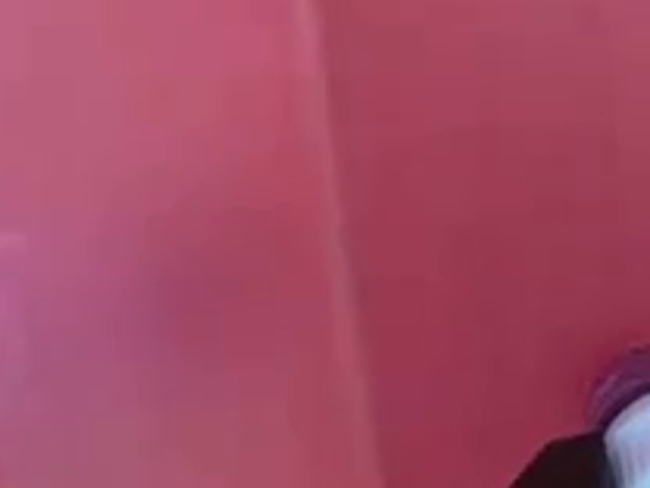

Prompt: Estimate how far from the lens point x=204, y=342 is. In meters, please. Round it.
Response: 0.13 m

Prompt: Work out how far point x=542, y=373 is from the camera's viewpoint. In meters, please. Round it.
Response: 0.13 m

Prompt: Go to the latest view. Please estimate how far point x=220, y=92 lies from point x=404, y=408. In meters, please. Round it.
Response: 0.04 m

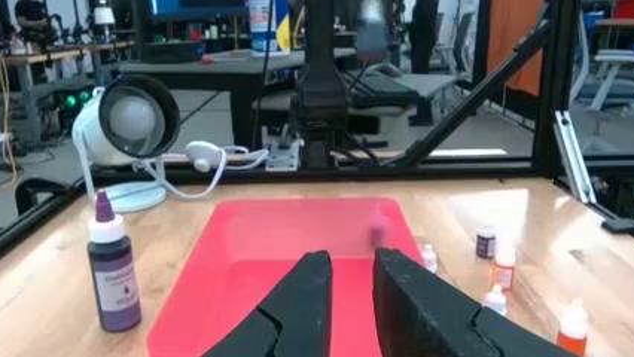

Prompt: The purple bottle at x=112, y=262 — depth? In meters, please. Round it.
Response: 0.38 m

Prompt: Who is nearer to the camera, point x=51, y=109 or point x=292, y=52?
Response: point x=292, y=52

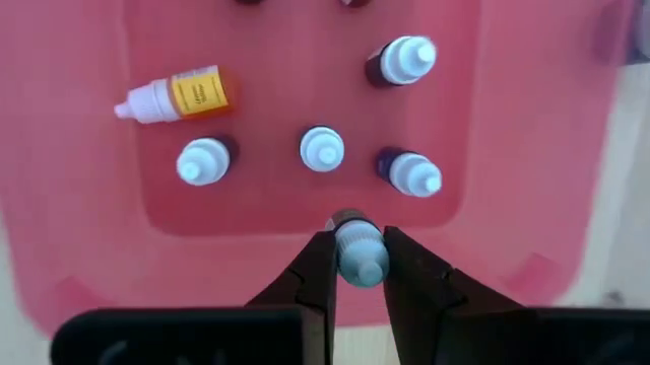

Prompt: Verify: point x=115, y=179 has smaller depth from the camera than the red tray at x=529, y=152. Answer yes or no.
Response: yes

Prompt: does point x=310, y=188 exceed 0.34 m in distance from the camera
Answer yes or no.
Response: no

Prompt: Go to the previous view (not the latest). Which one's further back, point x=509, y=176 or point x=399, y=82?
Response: point x=399, y=82

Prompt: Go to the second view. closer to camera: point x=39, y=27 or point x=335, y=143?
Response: point x=335, y=143

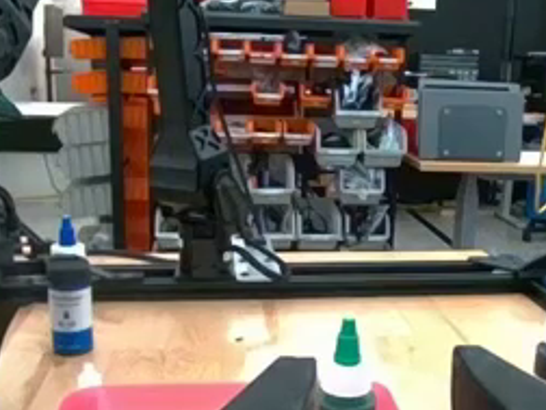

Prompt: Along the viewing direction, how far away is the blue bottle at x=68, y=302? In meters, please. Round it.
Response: 0.60 m

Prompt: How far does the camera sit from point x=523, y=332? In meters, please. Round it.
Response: 0.66 m

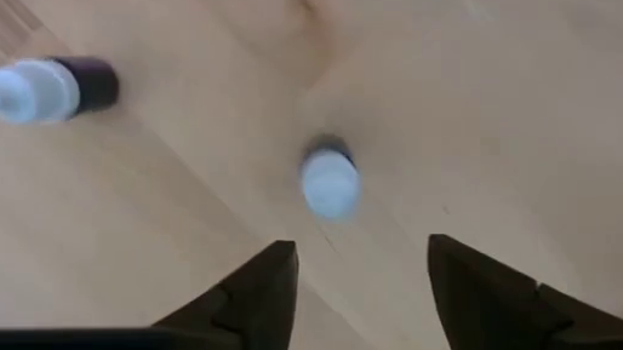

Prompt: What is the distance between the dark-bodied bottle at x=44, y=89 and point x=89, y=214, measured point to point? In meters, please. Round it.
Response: 0.06 m

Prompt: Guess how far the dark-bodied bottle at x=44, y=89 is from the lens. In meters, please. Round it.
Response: 0.11 m

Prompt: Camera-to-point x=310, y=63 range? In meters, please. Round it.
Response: 0.14 m

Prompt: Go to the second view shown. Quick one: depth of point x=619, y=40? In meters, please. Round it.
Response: 3.72 m

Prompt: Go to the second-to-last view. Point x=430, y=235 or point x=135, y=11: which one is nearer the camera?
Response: point x=135, y=11

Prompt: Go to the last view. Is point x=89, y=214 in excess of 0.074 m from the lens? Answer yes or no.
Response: yes

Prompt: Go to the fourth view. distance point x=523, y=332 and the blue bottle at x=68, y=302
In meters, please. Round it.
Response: 0.42 m

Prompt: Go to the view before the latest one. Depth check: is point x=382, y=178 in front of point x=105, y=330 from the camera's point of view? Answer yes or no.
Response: no

